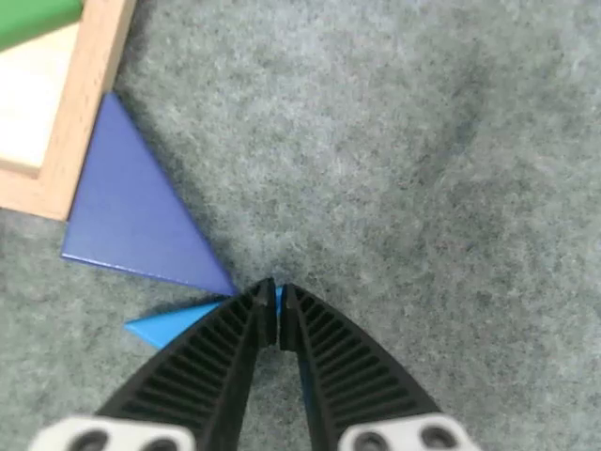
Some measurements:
Prompt: Using depth, how far is the larger triangle at 132,226 from the spot at 243,320? No need to be exact.
Response: 0.04 m.

Prompt: how far is it the spot at 72,173 to the spot at 209,287
No need to be exact.
Response: 0.05 m.

Prompt: What's the camera depth reading for the spot at 129,54? No need to be exact.
Response: 0.13 m.

Prompt: How far is the larger triangle at 132,226 from me, looking through this camera? No need to be exact.
Response: 0.12 m.

Prompt: From the camera, how far is the smaller triangle at 174,324? No need to be exact.
Response: 0.12 m.

